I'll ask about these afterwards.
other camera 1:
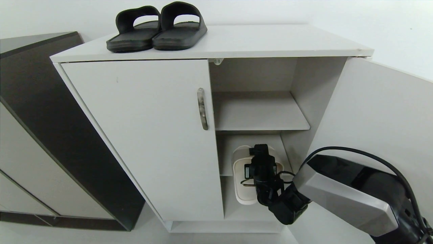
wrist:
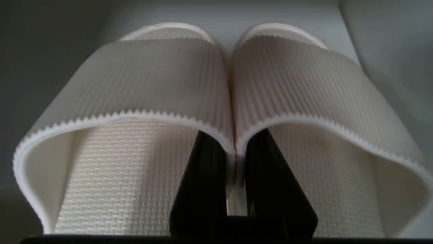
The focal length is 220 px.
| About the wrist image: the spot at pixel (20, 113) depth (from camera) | 7.1 in |
